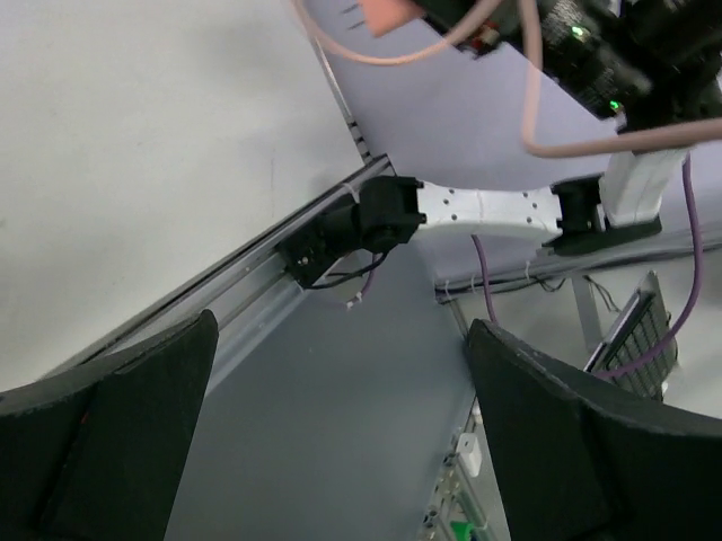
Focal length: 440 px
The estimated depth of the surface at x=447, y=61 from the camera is 29in.
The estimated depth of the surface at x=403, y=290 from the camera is 31in.
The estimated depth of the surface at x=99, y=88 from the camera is 16in.
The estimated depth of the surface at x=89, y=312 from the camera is 14in.
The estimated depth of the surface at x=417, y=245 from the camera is 35in.
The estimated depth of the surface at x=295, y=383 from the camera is 21in.
